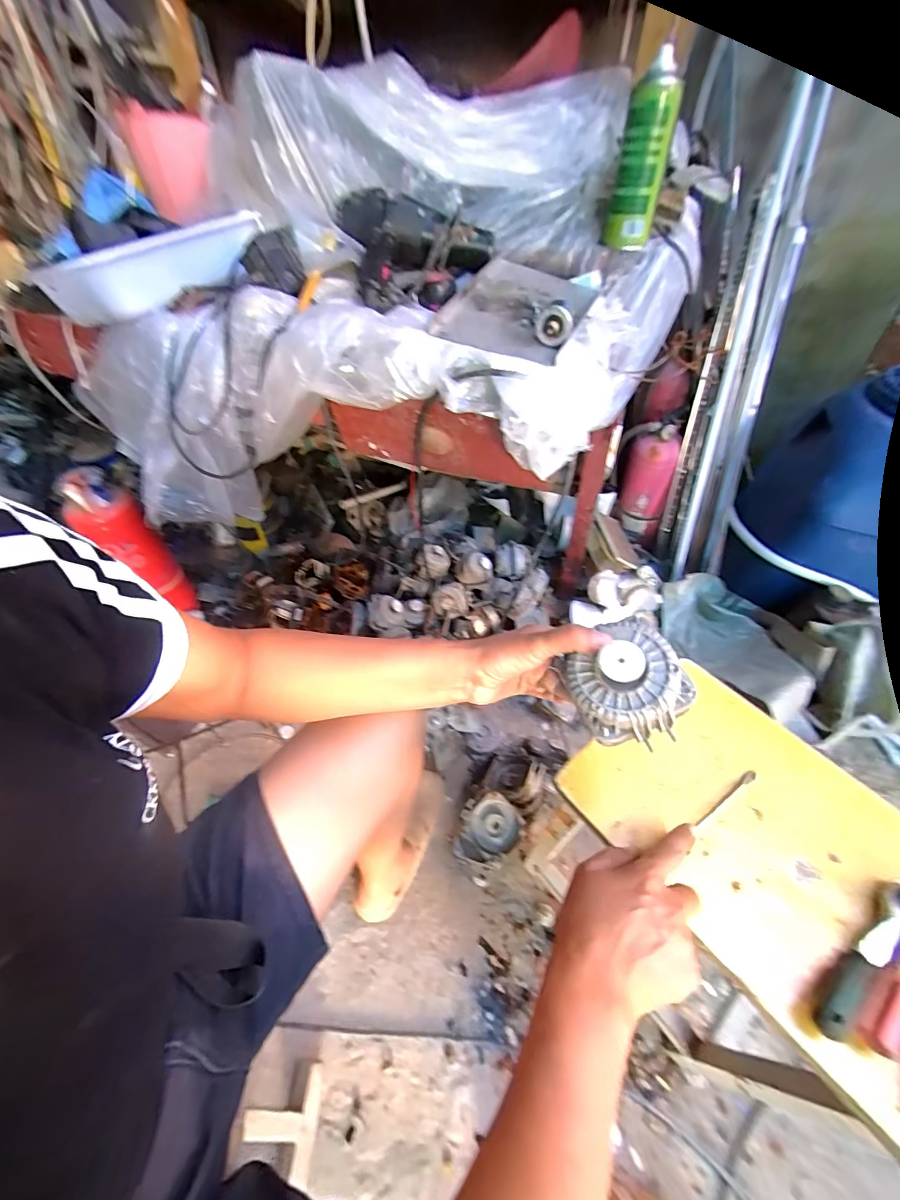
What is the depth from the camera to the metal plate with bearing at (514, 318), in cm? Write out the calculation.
Opposite edges: (430, 330), (597, 290)
Actual span parallel to the image plane ≈ 23.8 cm
Span in the image = sqrt((597 - 430)^2 + (330 - 290)^2) = 172 px
Focal length ≈ 430 px
Depth = focal length * actual span / span in the image = 430 * 23.8 / 172 = 59.5 cm
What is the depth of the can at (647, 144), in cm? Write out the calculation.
Opposite edges: (669, 40), (624, 251)
Actual span parallel to the image plane ≈ 28.7 cm
Span in the image = sqrt((669 - 624)^2 + (251 - 40)^2) = 216 px
Depth = focal length * actual span / span in the image = 430 * 28.7 / 216 = 57.1 cm
